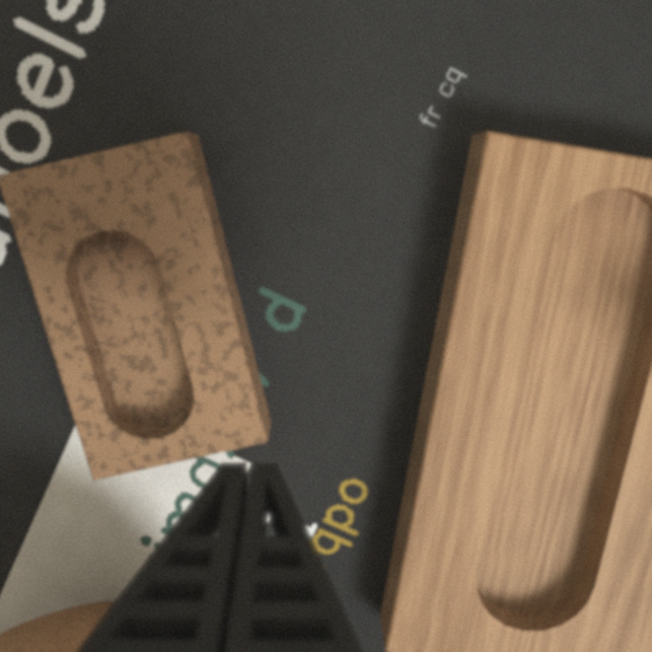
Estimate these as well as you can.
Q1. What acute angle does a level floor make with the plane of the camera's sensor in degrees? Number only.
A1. 12

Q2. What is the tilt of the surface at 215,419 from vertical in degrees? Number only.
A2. 90

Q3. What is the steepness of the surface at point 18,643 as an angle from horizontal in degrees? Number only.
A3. 78

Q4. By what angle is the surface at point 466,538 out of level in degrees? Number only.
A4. 0

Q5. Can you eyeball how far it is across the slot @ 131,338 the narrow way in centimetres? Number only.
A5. 2

